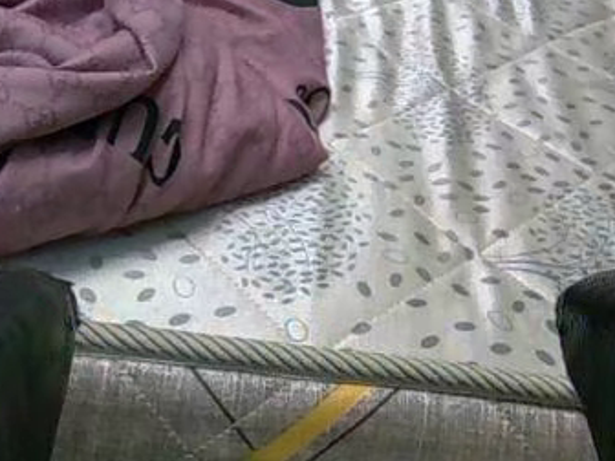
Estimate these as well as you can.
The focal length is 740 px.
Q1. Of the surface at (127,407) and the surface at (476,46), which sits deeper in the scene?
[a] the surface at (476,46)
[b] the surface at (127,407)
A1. a

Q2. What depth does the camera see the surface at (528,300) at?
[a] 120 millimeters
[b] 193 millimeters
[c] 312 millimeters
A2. c

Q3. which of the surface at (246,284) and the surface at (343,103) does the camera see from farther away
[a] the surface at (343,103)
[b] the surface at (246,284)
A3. a

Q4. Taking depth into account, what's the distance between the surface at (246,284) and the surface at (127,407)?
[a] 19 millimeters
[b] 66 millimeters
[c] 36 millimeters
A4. b

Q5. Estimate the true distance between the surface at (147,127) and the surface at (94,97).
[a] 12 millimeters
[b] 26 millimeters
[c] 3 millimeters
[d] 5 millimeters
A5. b

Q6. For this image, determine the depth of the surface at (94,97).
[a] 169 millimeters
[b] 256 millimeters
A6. b

